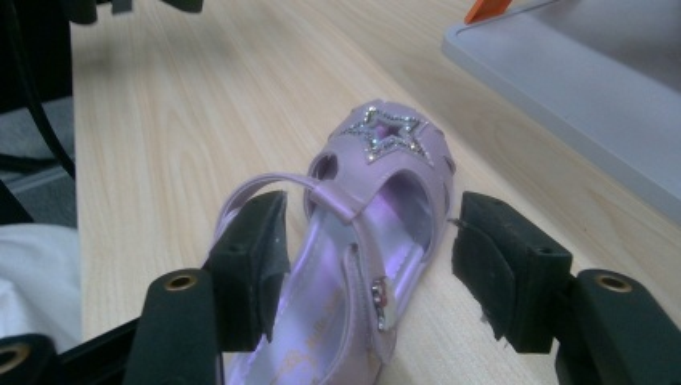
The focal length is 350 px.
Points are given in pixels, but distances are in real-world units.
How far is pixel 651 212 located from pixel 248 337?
20.8 cm

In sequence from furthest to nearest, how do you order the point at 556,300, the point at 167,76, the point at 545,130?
the point at 167,76
the point at 545,130
the point at 556,300

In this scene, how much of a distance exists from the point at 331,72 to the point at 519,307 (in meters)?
0.237

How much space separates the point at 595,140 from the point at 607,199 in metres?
0.038

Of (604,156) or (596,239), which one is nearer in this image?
(596,239)

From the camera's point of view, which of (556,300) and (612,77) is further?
(612,77)

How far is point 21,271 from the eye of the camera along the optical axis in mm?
261

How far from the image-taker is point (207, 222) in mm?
190

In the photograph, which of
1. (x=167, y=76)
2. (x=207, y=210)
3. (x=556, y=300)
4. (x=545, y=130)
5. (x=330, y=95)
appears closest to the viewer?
(x=556, y=300)

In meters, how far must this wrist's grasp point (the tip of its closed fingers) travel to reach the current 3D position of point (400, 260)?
0.052

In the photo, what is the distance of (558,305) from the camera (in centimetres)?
6.9

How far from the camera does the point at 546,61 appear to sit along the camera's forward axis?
9.96 inches

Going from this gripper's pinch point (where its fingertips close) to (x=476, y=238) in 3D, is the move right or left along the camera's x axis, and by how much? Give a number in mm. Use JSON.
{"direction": "right", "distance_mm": 26}

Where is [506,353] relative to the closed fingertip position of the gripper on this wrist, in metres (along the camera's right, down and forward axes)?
(0.059, 0.059, 0.028)

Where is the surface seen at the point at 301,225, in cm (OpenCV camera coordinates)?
(-2.1, 1.8, 18.5)

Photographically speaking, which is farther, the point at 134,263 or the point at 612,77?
the point at 612,77

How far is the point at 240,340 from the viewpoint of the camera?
0.071 metres

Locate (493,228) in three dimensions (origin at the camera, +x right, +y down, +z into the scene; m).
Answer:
(0.036, 0.009, 0.082)

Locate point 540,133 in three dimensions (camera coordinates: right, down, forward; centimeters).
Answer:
(12.6, -3.7, 21.8)

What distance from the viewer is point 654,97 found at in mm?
222

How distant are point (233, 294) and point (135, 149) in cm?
20.2

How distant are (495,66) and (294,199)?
0.177 m

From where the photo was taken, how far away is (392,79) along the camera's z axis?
0.263 metres

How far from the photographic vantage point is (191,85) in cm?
27.2

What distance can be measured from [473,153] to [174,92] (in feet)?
0.730

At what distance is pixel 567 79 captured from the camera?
0.239 metres

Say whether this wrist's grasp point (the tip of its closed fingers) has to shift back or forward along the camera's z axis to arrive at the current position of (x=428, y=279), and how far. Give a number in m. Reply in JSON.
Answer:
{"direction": "forward", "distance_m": 0.050}
